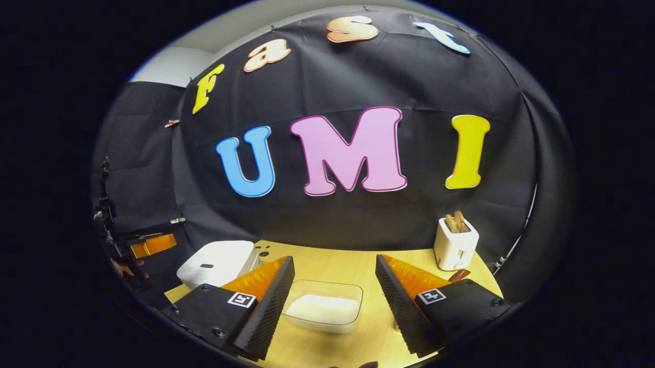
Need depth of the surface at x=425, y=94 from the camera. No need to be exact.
About 15 in.
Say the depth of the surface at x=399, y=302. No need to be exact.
About 3 in from the camera.
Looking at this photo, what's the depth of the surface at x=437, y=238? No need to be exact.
That's 21 in.
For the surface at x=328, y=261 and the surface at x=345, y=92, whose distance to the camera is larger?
The surface at x=328, y=261 is further.
